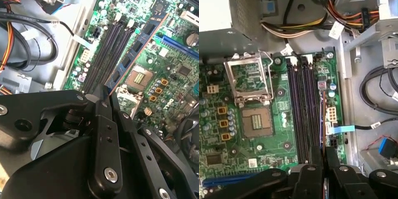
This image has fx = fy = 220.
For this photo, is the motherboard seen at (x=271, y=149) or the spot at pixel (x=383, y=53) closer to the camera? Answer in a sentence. That would be the spot at pixel (x=383, y=53).
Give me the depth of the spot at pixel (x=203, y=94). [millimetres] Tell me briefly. Approximately 301mm.
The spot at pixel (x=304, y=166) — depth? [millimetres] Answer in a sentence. The depth is 126mm.
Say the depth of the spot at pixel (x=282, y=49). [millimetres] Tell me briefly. 305mm.
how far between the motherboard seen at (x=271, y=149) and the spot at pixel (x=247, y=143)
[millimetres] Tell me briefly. About 35mm, straight-line.
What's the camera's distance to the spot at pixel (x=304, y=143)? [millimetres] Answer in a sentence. Its depth is about 303mm.
